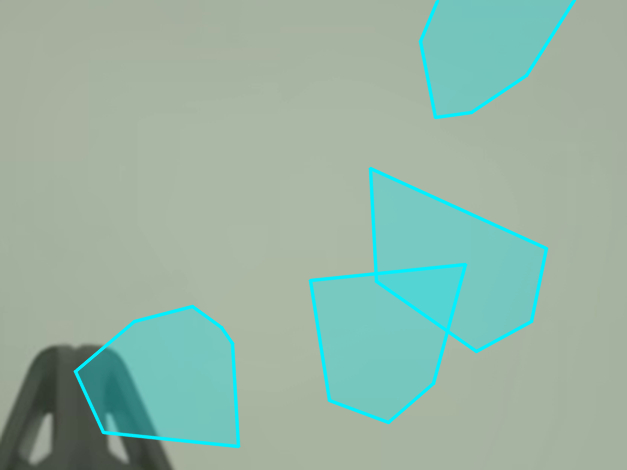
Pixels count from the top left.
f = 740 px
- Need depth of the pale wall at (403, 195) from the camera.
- 23.9 inches
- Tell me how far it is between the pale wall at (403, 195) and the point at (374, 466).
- 10.8 inches
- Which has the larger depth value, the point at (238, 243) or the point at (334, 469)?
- the point at (334, 469)
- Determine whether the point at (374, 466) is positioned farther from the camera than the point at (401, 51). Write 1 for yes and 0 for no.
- 1
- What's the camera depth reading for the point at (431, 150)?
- 23.3 inches
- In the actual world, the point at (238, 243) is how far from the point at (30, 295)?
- 7.4 inches
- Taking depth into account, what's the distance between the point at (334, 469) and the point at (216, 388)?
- 5.7 inches
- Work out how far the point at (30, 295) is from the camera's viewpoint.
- 24.0 inches
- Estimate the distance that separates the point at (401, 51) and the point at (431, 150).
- 3.1 inches
